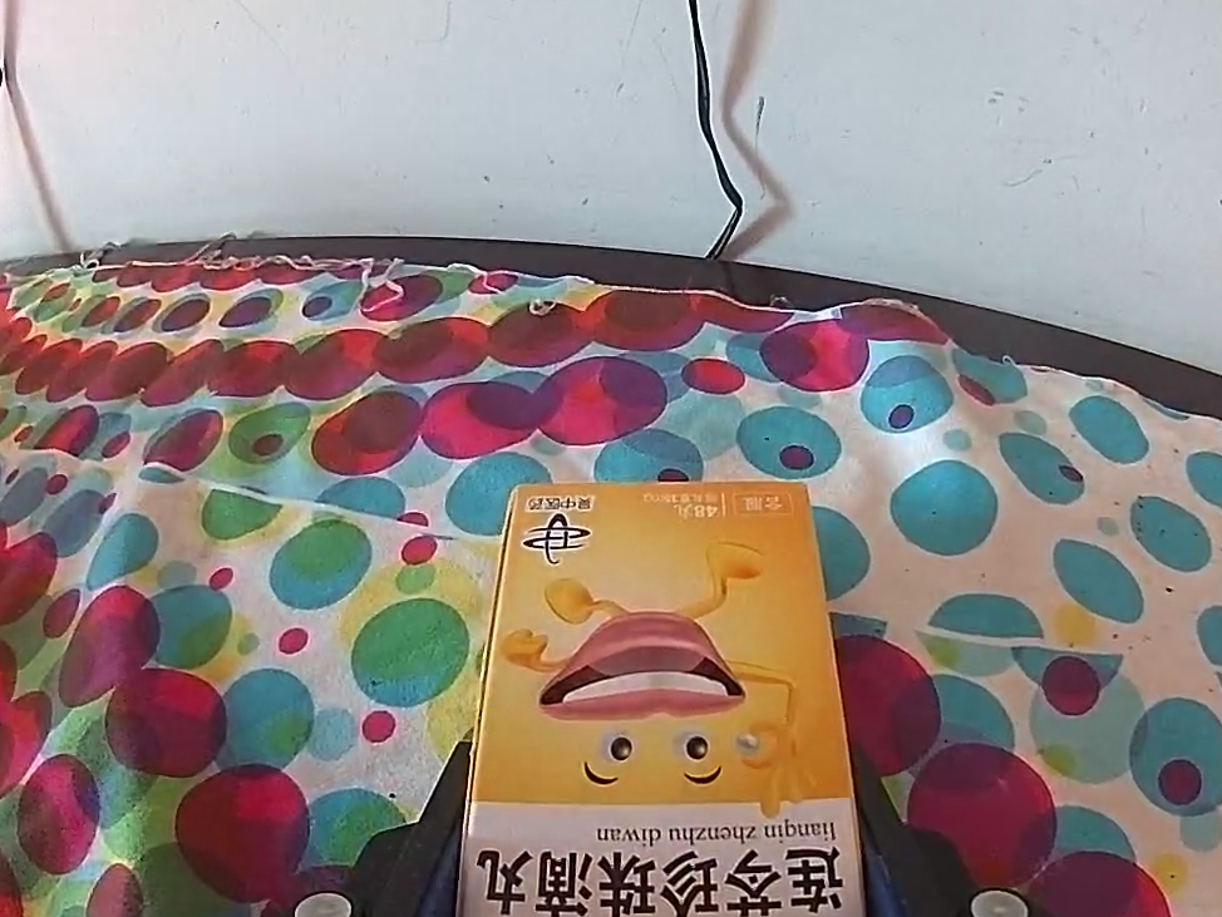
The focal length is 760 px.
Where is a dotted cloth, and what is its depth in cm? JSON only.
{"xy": [167, 627], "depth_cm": 15.5}
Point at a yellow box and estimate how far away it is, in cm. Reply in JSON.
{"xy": [661, 843], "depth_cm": 9.6}
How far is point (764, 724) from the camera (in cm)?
10.7
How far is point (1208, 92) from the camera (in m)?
0.155
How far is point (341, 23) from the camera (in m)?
0.213
